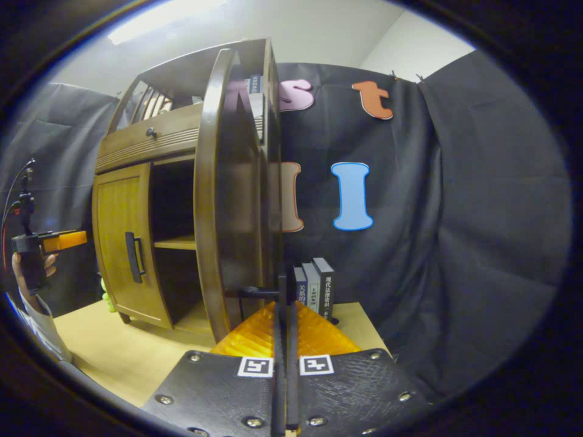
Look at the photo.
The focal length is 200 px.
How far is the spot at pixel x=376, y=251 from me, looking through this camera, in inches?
around 26.7in
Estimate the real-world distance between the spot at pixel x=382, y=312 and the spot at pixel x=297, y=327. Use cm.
around 81.4cm
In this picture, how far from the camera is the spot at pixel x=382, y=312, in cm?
around 68.8cm
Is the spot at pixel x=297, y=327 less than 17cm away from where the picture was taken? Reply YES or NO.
YES
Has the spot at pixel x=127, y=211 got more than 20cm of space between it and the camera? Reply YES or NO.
YES
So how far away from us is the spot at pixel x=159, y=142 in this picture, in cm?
around 32.2cm
